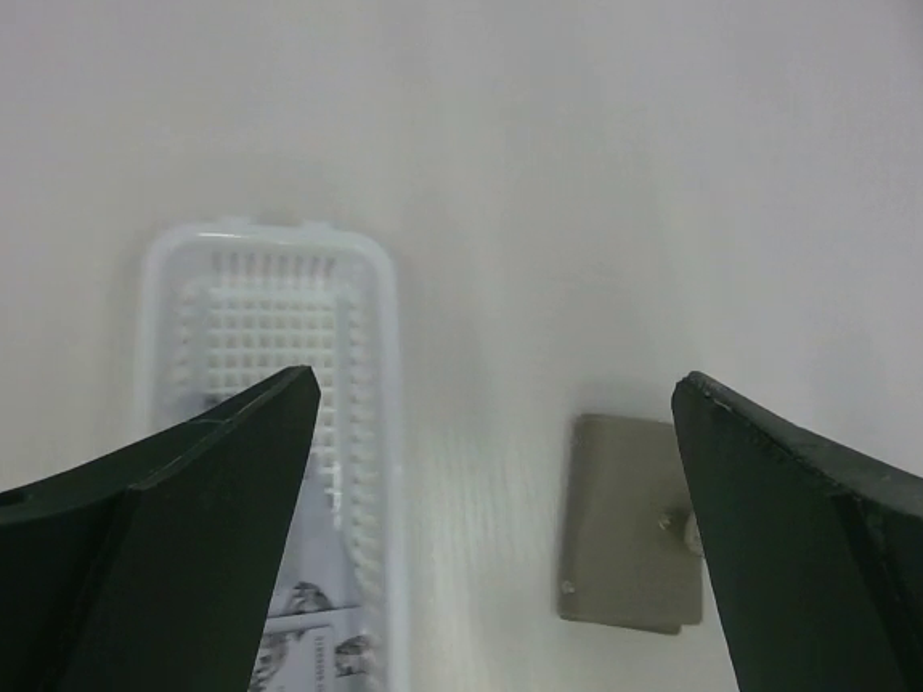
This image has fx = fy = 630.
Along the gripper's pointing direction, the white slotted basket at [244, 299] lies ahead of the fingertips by 117 mm.
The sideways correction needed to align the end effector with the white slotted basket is 120 mm to the left.
